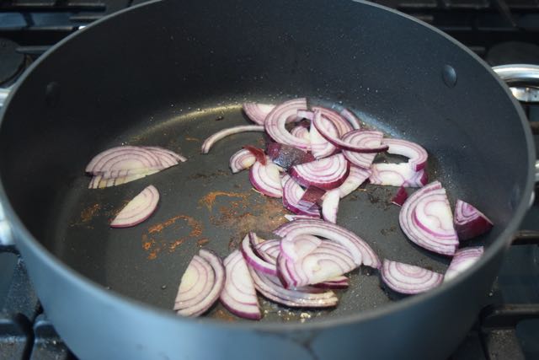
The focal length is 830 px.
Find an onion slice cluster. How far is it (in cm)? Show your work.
Position in the image: (129, 164)
Opposite edges: (87, 173), (184, 157)
Apparent span = sqrt((184 - 87)^2 + (173 - 157)^2) = 98 px
Physical span ≈ 7.1 cm
Distance = focal length * physical span / apparent span = 830 * 7.1 / 98 = 60.1 cm
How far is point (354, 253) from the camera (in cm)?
53.1
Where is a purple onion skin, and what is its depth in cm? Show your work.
Position in the image: (287, 155)
Opposite edges: (266, 150), (313, 160)
Apparent span = sqrt((313 - 266)^2 + (160 - 150)^2) = 48 px
Physical span ≈ 3.4 cm
Distance = focal length * physical span / apparent span = 830 * 3.4 / 48 = 58.8 cm
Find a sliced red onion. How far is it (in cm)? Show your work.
Position in the image: (333, 235)
Opposite edges: (286, 222), (379, 260)
Apparent span = sqrt((379 - 286)^2 + (260 - 222)^2) = 100 px
Physical span ≈ 6.5 cm
Distance = focal length * physical span / apparent span = 830 * 6.5 / 100 = 54.0 cm
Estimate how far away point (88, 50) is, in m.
0.574
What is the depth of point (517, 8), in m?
0.679
